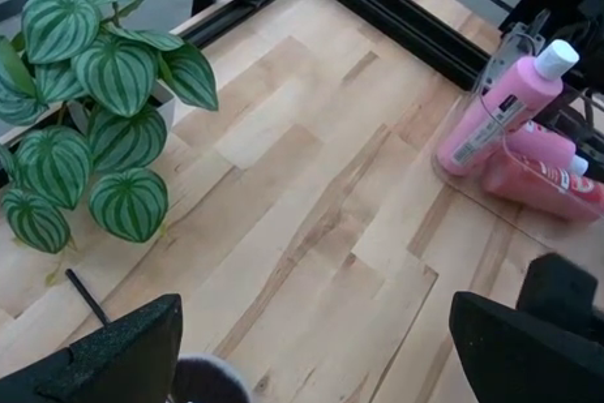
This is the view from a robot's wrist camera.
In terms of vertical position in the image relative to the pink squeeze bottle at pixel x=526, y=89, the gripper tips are further down.
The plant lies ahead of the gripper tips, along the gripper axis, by 8 inches.
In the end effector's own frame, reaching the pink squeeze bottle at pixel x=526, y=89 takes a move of 8 inches right, 2 inches up and 12 inches forward.
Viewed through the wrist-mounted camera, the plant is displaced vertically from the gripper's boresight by 3 inches up.
